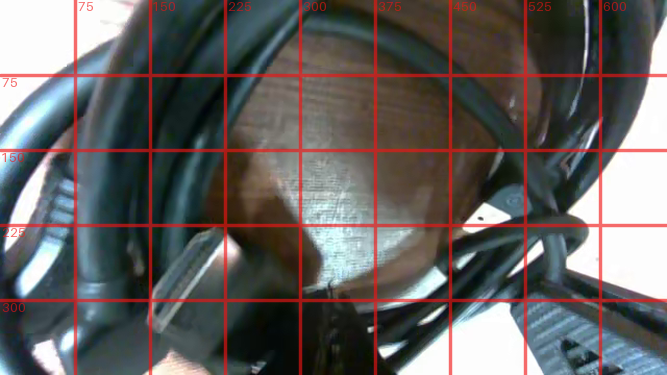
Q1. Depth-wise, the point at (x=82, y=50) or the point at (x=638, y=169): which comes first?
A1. I'd say the point at (x=82, y=50).

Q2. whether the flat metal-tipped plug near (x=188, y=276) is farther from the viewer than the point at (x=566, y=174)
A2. no

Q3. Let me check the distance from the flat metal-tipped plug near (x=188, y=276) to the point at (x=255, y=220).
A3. I'd say 2.2 centimetres.

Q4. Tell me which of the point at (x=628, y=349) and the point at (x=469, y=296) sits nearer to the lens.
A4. That would be the point at (x=628, y=349).

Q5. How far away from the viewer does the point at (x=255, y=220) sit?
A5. That's 8.0 centimetres.

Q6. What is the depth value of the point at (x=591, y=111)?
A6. 8.2 centimetres or so.

